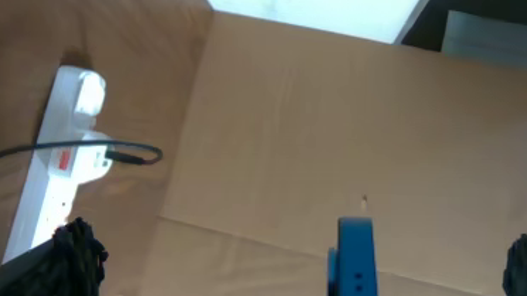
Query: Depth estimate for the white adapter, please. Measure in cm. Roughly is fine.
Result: 42 cm
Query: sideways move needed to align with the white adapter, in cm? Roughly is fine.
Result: left by 22 cm
